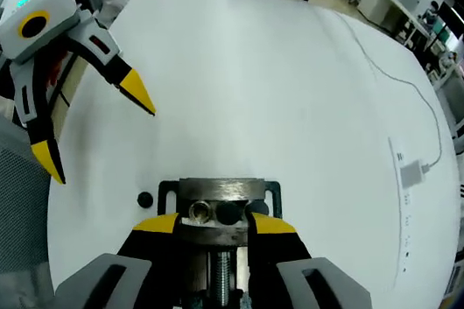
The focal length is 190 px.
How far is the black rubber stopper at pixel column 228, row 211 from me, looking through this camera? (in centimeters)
Roughly 13.1 cm from the viewpoint.
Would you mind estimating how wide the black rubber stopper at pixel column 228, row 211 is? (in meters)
About 0.020 m across.
